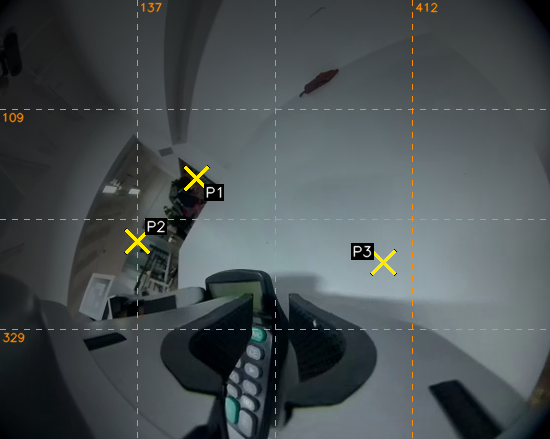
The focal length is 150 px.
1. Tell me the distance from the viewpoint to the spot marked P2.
From the look of it, the spot marked P2 is 146.6 inches from the camera.
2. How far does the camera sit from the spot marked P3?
The spot marked P3 lies at roughly 3.8 inches from the camera.
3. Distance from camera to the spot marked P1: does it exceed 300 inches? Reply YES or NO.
NO
